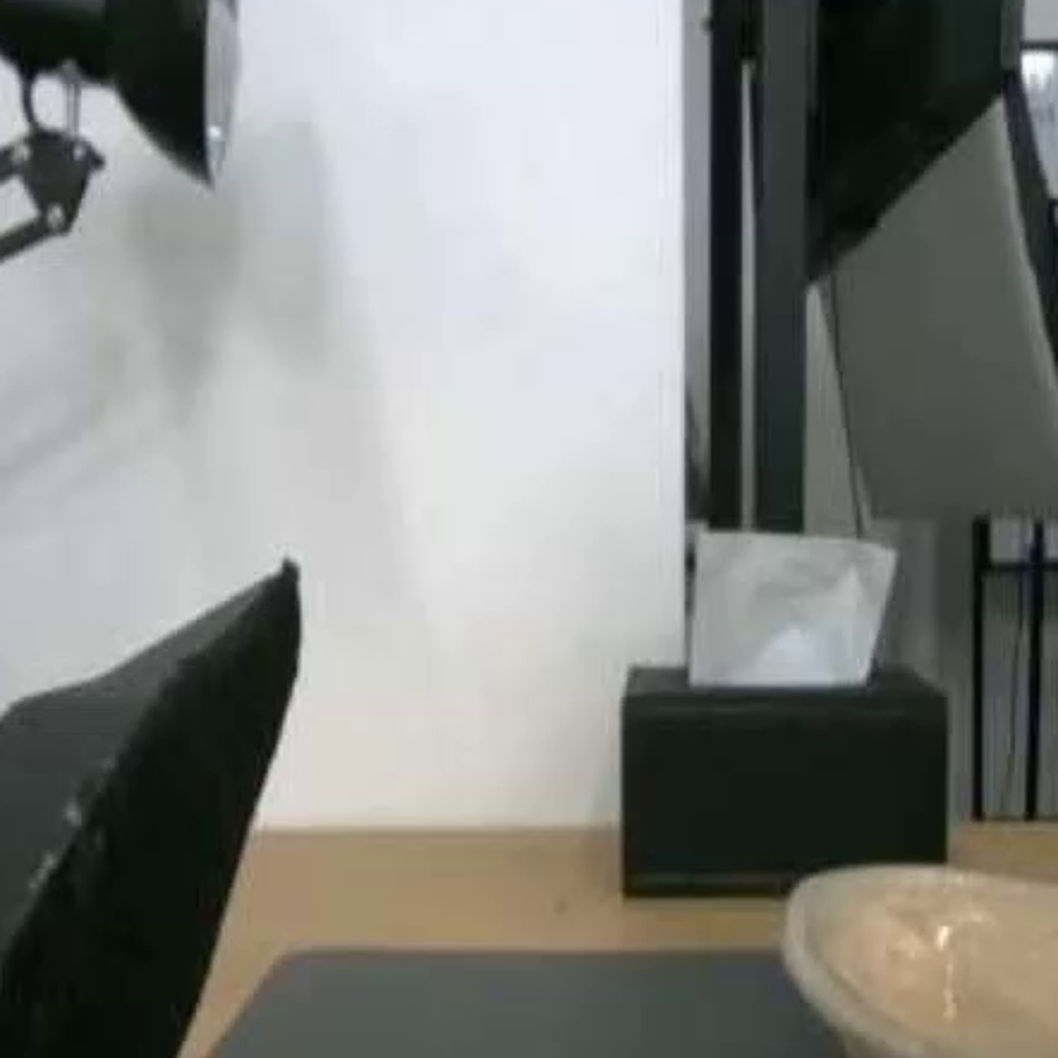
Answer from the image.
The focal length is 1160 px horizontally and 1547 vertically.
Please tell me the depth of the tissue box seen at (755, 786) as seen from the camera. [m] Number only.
0.690

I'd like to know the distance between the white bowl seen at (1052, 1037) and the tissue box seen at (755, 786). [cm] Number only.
27.1

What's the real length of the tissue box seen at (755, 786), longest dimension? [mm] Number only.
192

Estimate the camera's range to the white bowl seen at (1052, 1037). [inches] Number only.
17.3

